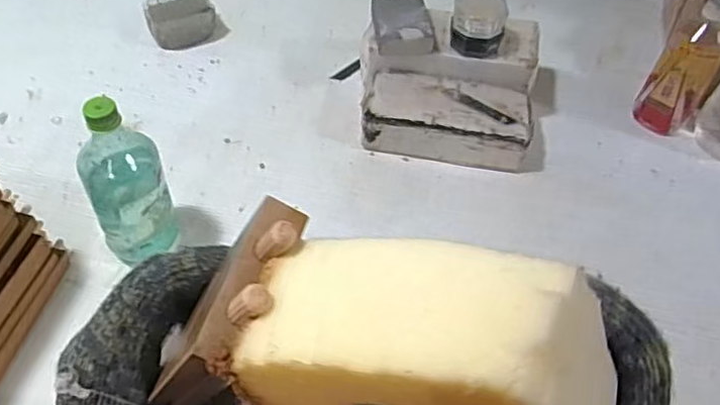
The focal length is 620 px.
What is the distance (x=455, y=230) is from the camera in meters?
0.753

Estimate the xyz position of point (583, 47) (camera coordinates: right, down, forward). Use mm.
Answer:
(350, -245, 1008)

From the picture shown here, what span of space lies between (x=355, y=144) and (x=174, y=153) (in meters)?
0.238

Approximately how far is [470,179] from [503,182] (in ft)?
0.141

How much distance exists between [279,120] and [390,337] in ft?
2.409

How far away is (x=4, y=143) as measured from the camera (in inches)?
31.62

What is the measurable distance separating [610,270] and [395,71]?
361 mm

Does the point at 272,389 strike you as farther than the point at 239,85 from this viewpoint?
No

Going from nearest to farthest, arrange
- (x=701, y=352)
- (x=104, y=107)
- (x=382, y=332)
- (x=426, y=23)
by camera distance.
1. (x=382, y=332)
2. (x=104, y=107)
3. (x=701, y=352)
4. (x=426, y=23)

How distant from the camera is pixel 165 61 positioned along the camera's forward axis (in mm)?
926

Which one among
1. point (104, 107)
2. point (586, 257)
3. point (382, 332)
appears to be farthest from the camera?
point (586, 257)

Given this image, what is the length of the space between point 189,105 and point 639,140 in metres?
0.623

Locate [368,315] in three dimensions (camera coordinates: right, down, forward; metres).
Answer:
(0.002, 0.027, 0.148)

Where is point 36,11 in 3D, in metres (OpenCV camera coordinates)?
(-0.535, -0.316, 0.994)

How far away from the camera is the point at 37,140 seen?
809 millimetres

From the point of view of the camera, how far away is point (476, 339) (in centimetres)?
13.4

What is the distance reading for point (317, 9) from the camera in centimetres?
102.8

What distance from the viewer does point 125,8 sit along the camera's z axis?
1.013m

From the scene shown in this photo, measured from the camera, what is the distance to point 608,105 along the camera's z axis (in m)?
0.926

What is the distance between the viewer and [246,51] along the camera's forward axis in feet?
3.117

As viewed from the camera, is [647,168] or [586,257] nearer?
[586,257]

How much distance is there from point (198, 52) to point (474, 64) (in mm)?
420

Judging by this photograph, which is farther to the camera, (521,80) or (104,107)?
(521,80)
